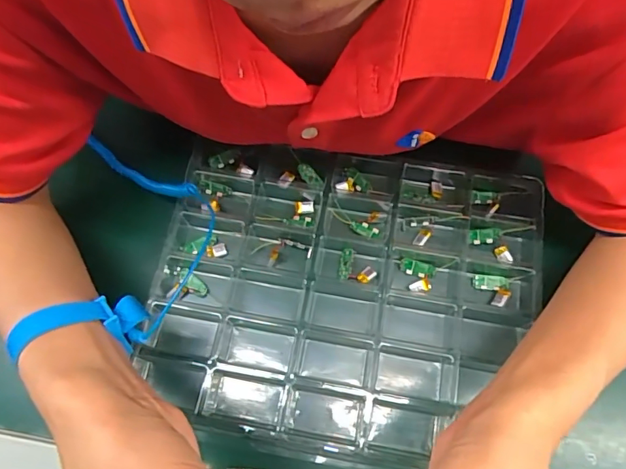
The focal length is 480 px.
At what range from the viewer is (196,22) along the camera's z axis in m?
0.227

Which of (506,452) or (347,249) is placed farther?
(347,249)

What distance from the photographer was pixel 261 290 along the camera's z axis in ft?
1.265

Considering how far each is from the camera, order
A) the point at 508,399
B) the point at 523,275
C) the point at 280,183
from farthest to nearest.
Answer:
the point at 280,183, the point at 523,275, the point at 508,399

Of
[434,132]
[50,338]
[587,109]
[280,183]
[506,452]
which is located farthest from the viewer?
[280,183]

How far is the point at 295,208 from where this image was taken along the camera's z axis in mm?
403

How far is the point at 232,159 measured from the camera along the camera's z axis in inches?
16.54

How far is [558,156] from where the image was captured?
0.987 ft

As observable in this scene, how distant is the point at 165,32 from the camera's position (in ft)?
0.779

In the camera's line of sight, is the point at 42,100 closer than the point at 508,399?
No

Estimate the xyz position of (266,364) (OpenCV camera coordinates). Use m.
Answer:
(-0.035, 0.099, 0.363)

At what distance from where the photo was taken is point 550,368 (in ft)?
0.767

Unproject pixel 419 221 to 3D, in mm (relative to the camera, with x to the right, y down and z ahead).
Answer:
(89, -11, 393)

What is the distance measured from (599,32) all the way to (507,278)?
0.198 meters

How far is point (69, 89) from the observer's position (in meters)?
0.298

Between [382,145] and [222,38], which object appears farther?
[382,145]

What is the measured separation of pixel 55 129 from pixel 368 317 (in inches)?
10.03

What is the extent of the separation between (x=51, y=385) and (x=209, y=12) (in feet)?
0.603

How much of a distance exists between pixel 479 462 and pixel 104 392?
159mm

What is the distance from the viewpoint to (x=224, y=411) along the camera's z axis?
0.335 metres

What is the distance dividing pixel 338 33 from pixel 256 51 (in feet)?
0.161

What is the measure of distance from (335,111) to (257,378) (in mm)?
203

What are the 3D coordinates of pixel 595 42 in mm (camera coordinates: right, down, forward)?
(145, -98, 240)
